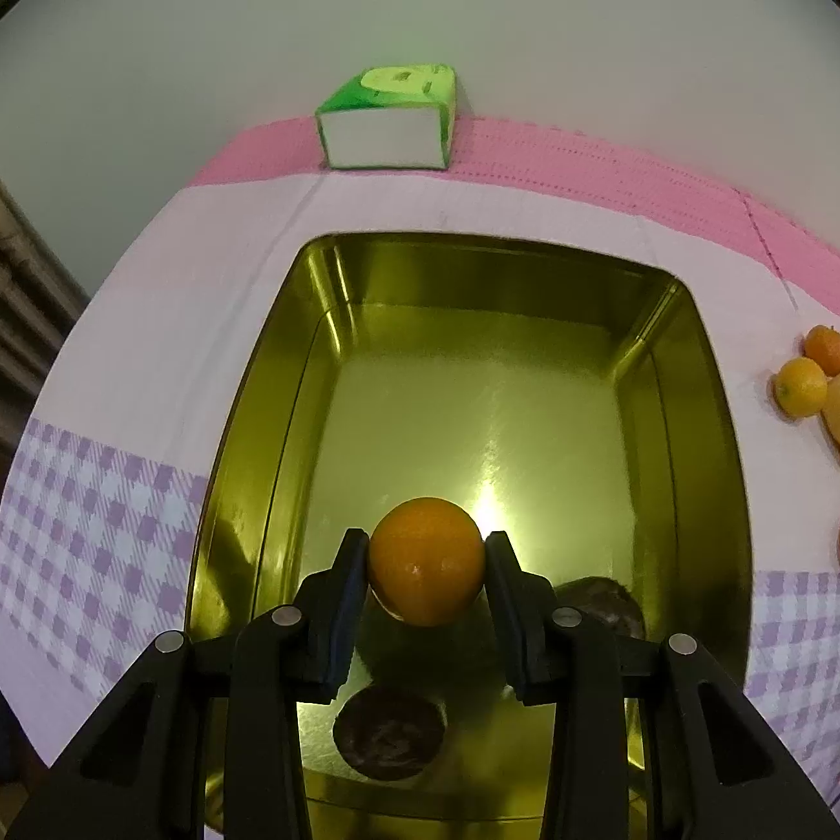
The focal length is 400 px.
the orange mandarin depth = 10.1cm
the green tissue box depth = 21.3cm
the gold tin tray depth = 13.7cm
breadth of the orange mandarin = 3.3cm
